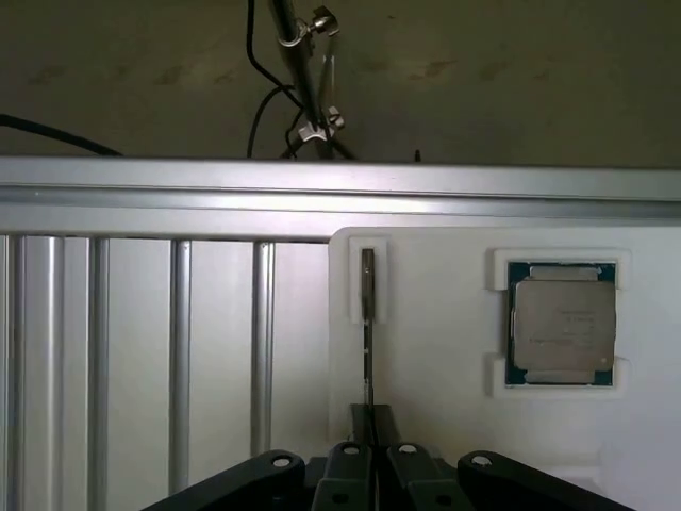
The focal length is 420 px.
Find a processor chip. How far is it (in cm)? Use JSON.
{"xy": [561, 303], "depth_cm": 17.5}
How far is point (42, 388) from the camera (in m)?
0.200
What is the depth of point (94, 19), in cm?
105.4
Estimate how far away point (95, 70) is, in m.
1.050
